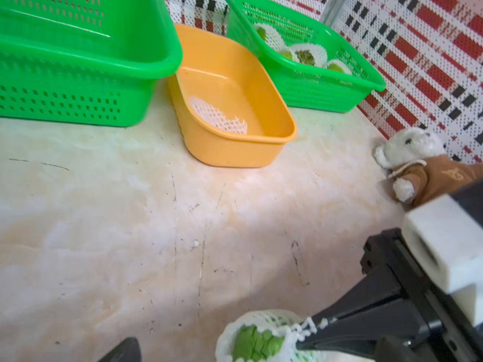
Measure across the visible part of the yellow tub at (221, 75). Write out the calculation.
Physical size ≈ 25.3 cm
Edges: (177, 24), (259, 167)
Size in pixels = √((259 − 177)² + (167 − 24)²) = 165 px
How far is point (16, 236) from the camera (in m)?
0.200
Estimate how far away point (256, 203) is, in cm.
33.0
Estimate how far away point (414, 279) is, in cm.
16.5
